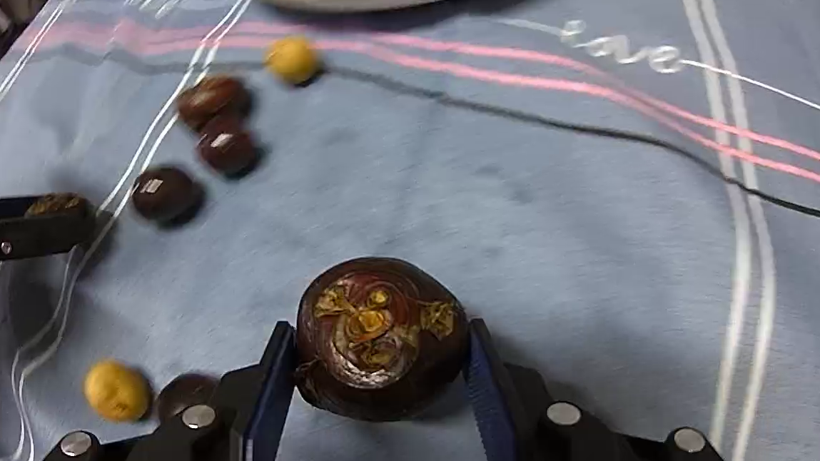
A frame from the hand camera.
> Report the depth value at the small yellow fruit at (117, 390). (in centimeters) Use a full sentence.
The distance between the lens and the small yellow fruit at (117, 390) is 14.5cm.
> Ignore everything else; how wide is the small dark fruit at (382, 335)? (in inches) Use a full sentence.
The breadth of the small dark fruit at (382, 335) is about 1.8in.
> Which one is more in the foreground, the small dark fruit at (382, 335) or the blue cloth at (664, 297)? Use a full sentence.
In the comparison between the small dark fruit at (382, 335) and the blue cloth at (664, 297), the closer to the camera is the small dark fruit.
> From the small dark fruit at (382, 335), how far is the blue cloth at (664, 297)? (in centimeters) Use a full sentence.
The straight-line distance between the small dark fruit at (382, 335) and the blue cloth at (664, 297) is 10.8cm.
